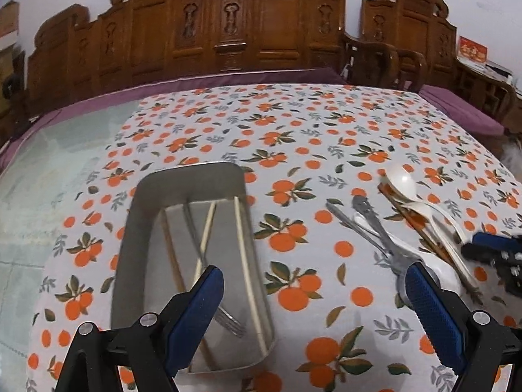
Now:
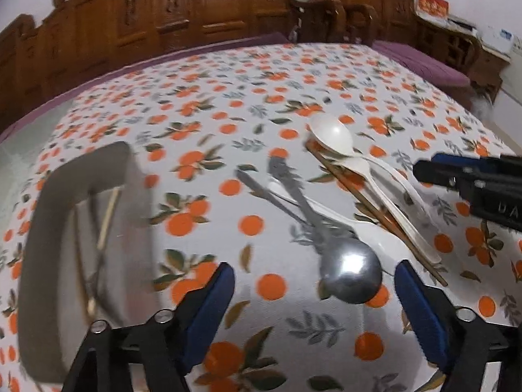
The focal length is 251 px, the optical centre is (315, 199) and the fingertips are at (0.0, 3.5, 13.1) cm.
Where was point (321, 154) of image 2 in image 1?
[392, 197]
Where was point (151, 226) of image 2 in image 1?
[254, 240]
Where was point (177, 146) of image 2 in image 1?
[267, 173]
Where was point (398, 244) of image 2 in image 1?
[451, 271]
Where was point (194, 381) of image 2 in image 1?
[297, 369]
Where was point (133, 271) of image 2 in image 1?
[251, 276]
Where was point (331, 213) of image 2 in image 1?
[405, 245]
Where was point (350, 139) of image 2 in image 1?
[414, 187]
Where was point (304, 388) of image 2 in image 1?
[384, 372]
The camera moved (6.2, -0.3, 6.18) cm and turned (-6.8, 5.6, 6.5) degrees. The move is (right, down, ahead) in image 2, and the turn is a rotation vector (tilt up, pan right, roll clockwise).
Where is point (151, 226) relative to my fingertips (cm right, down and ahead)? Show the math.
In image 1: (254, 240)
Lens distortion: too large to triangulate
Estimated depth ≈ 19.1 cm
Right of the camera ≈ -14.8 cm
Down from the camera ≈ 2.5 cm
From the fingertips = (right, down, depth) - fingertips = (-14.8, 2.5, 19.1) - (0.0, 3.5, 13.1) = (-14.8, -1.0, 6.0) cm
Would closing now pinch that exact spot? no
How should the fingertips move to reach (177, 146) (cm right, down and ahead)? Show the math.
In image 1: (267, 173)
Lens distortion: too large to triangulate
Estimated depth ≈ 26.5 cm
Right of the camera ≈ -16.6 cm
Down from the camera ≈ -6.3 cm
From the fingertips = (right, down, depth) - fingertips = (-16.6, -6.3, 26.5) - (0.0, 3.5, 13.1) = (-16.6, -9.8, 13.4) cm
Would closing now pinch that exact spot? no
